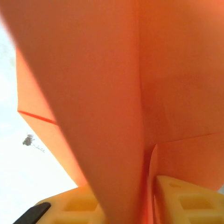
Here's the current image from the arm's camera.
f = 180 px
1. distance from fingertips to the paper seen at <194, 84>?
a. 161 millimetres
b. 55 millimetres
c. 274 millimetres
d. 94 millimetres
b
